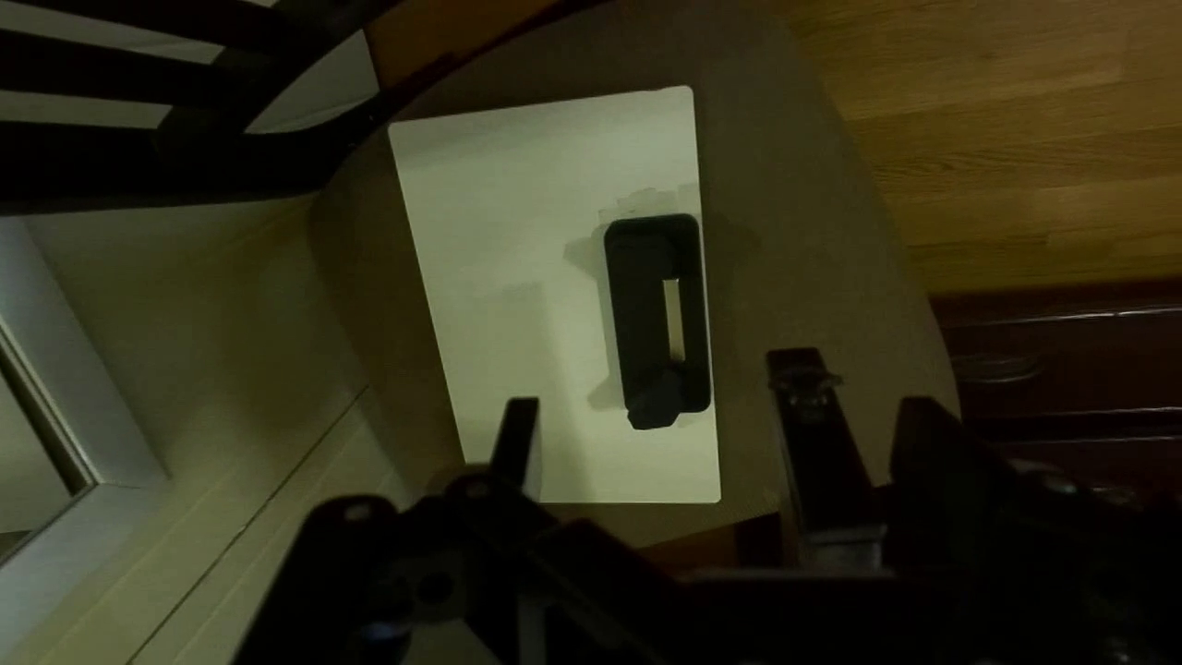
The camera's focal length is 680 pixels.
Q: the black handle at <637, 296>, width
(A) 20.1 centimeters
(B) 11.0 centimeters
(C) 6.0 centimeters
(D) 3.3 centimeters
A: (C)
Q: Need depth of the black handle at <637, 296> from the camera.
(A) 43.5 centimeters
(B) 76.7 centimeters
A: (A)
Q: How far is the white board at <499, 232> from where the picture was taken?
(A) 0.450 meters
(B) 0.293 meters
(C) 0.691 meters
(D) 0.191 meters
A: (A)
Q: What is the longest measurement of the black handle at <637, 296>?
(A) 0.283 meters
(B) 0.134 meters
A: (B)
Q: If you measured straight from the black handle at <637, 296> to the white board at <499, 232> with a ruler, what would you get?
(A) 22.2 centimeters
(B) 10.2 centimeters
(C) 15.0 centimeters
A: (B)
